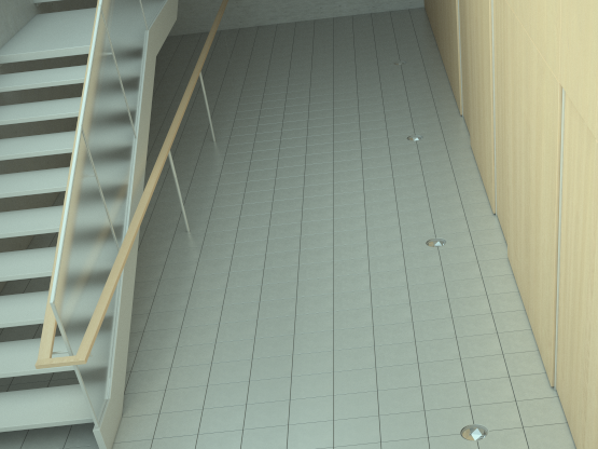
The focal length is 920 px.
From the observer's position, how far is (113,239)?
7.59 meters

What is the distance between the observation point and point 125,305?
749 centimetres

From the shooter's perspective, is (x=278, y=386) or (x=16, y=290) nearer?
(x=278, y=386)

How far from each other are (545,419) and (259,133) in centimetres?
713

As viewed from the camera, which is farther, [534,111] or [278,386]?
[278,386]

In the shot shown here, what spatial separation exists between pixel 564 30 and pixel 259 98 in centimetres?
864

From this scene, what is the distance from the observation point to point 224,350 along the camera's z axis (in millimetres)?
7537

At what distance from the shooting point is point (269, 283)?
8535mm

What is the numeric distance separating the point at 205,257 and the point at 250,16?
9.17 meters

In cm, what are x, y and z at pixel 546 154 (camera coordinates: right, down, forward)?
(156, -43, 610)

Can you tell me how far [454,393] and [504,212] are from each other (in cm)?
257

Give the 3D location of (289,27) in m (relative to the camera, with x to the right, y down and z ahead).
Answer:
(-0.11, -3.11, 17.33)

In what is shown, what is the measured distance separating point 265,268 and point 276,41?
8.35 meters

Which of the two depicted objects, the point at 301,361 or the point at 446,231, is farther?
the point at 446,231

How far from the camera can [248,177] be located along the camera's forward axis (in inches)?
436

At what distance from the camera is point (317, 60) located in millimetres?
15177

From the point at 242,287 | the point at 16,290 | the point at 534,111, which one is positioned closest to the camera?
the point at 534,111

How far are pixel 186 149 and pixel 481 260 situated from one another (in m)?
4.98

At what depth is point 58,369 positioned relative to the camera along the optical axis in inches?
275

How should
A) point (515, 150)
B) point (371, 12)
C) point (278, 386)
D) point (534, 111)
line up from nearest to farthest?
1. point (534, 111)
2. point (278, 386)
3. point (515, 150)
4. point (371, 12)

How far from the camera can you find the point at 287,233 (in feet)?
31.1

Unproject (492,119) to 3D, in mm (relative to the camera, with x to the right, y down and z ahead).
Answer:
(1764, -917, 8898)

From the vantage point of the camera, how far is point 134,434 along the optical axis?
659cm
